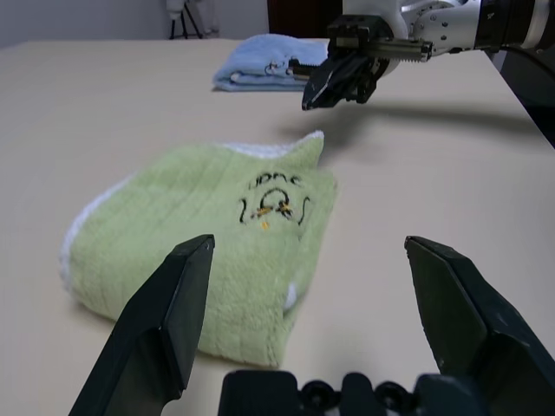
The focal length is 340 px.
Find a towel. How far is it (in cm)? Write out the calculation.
Position in the image: (263, 198)
Edge pixels: (111, 188), (316, 261)
Span in the image = sqrt((316 - 111)^2 + (261 - 188)^2) = 218 px
Actual span: about 16.3 cm
Distance from the camera = focal length * actual span / span in the image = 340 * 16.3 / 218 = 25.4 cm
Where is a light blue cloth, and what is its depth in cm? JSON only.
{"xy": [255, 67], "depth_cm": 50.9}
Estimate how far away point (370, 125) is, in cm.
40.3
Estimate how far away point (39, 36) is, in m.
1.086
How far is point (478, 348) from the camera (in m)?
0.076
